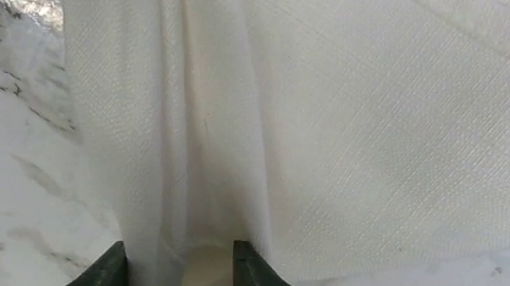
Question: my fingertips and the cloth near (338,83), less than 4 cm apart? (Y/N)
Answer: N

